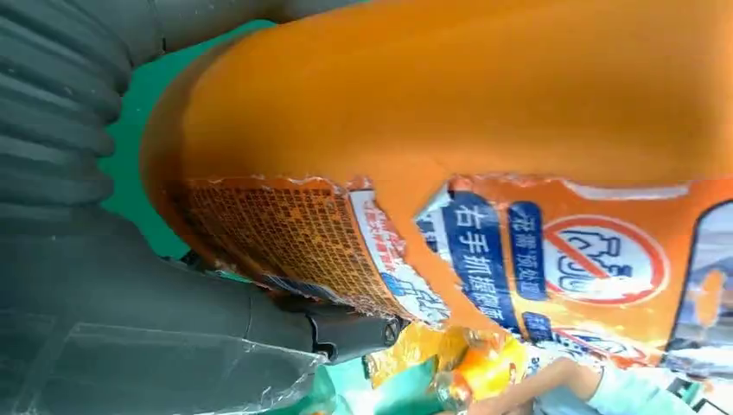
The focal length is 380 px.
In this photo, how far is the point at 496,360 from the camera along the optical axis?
21.11 inches

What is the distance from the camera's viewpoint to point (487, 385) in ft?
1.737

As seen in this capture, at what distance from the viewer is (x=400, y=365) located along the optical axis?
49.3 centimetres

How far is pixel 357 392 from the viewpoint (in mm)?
488

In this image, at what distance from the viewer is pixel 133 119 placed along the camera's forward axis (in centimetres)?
22.0

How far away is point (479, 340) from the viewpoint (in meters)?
0.481

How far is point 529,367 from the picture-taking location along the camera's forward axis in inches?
21.84
